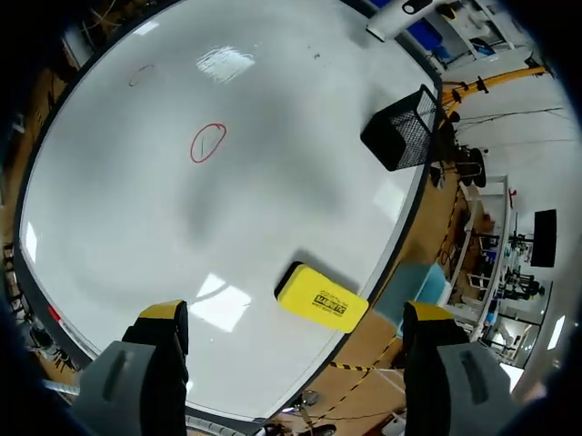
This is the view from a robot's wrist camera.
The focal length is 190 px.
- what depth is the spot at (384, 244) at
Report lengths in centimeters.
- 24.7 centimeters
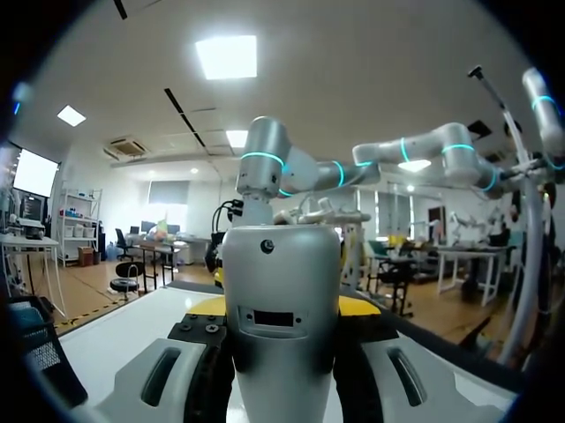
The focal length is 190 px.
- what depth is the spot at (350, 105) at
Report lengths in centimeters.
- 204.3 centimeters
